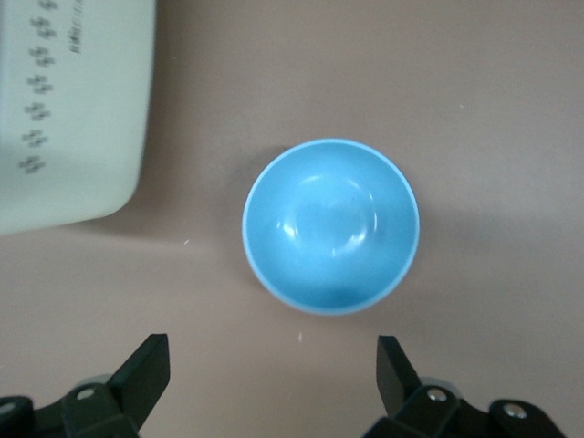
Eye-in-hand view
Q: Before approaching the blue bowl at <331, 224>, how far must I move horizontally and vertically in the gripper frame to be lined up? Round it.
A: right 4 centimeters, then up 5 centimeters
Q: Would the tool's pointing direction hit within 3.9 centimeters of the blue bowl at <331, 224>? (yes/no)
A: no
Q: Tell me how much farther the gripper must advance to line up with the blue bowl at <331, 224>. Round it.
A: about 15 centimeters
